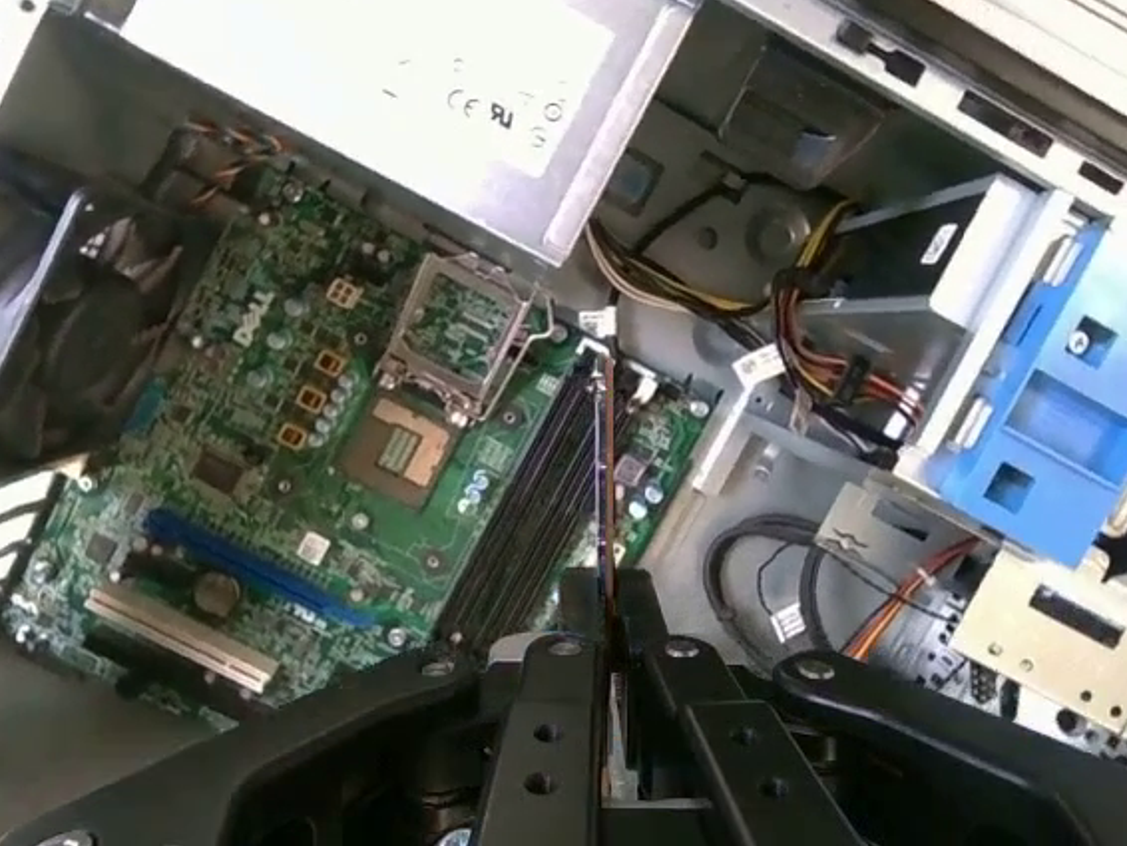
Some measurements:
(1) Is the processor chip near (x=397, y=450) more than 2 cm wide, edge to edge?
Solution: Yes.
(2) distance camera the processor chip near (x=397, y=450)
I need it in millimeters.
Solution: 354
